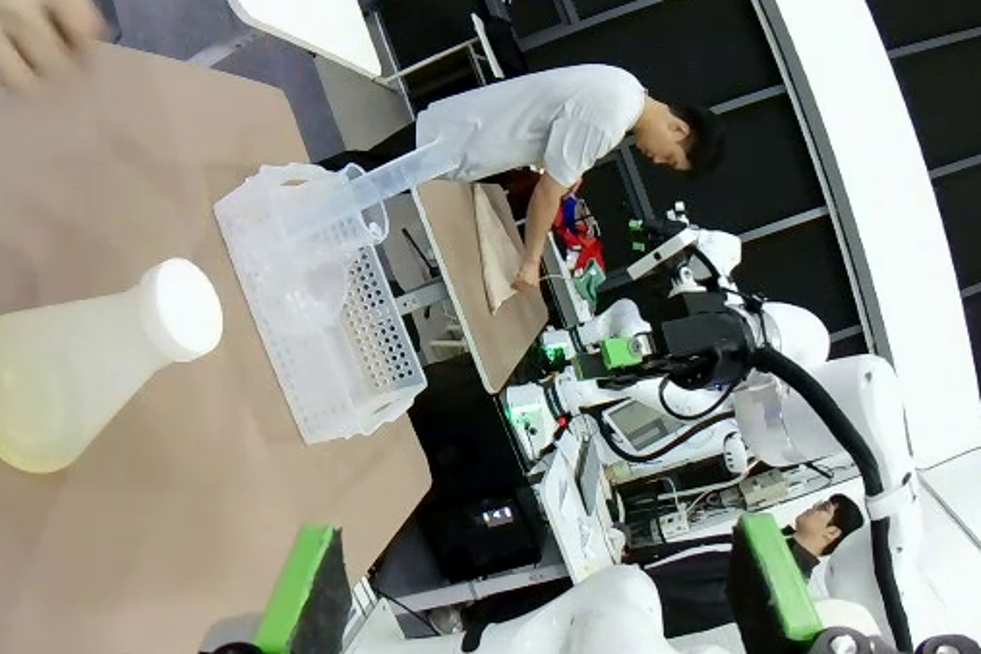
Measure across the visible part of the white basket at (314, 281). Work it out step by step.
True size: about 30.3 cm
Edge pixels: (283, 167), (376, 427)
Size in the image = sqrt((376 - 283)^2 + (427 - 167)^2) = 276 px
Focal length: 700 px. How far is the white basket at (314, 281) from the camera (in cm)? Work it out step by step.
Depth = focal length * true size / size in the image = 700 * 30.3 / 276 = 76.8 cm
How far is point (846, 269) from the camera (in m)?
4.43
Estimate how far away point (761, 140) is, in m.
4.40
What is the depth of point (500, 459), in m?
1.97
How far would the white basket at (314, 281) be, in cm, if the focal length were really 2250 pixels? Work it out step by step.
Depth = focal length * true size / size in the image = 2250 * 30.3 / 276 = 247.0 cm
